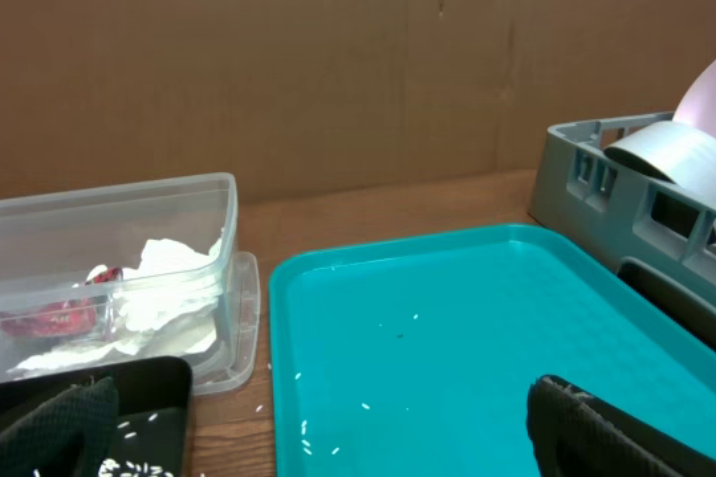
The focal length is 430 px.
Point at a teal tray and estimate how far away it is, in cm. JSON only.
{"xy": [424, 323], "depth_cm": 36.4}
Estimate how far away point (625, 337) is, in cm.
33.1
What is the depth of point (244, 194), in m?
0.614
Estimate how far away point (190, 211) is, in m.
0.424
